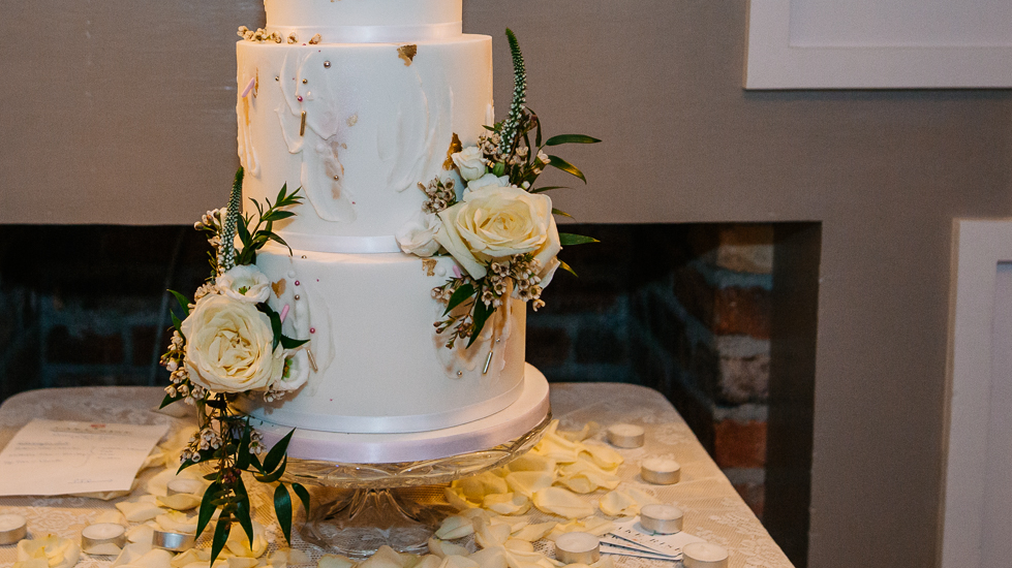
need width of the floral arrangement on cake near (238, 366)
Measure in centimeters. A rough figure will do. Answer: around 13 cm
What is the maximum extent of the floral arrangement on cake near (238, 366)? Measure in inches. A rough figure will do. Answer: around 14 in
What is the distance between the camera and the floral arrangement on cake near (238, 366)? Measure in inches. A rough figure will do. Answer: around 45 in
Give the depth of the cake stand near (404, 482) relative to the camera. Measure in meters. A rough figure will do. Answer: around 1.20 m
